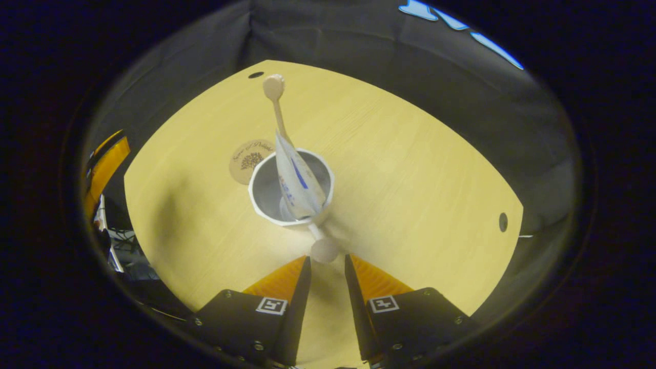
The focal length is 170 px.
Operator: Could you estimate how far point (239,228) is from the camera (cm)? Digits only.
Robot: 23.0
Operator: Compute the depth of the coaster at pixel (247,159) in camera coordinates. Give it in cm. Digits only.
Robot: 26.9
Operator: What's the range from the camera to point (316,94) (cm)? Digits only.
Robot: 35.9
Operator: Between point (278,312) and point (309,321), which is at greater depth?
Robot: point (309,321)
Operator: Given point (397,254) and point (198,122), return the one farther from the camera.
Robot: point (198,122)
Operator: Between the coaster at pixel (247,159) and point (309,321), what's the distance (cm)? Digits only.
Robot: 31.6
